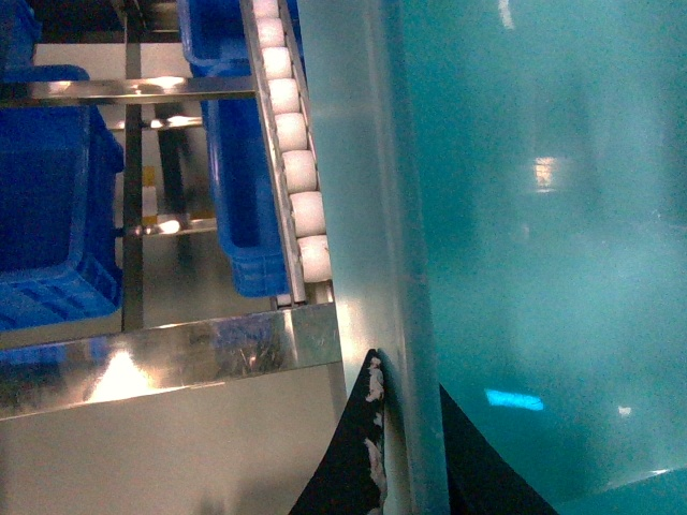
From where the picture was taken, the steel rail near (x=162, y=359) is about 24.8 centimetres away.
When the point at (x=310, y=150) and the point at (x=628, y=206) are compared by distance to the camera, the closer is the point at (x=628, y=206).
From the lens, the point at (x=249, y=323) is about 26.3 centimetres away.
